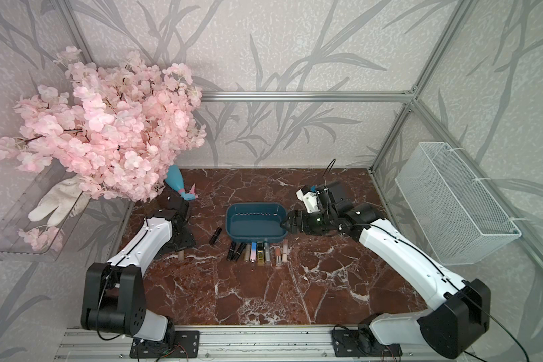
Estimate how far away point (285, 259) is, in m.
0.92
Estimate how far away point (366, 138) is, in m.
1.15
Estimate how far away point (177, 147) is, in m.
0.74
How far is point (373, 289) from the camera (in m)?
0.86
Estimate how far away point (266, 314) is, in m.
0.81
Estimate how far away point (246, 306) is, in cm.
82.4
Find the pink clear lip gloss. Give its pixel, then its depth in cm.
(277, 249), 94.4 cm
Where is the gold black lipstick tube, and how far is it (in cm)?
(261, 244), 94.6 cm
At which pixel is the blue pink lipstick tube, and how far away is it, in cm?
(253, 246), 94.3 cm
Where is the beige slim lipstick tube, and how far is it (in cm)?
(247, 246), 94.9 cm
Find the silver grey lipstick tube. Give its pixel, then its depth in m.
(266, 247), 0.945 m
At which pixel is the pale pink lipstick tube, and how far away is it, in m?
(285, 242), 0.966 m
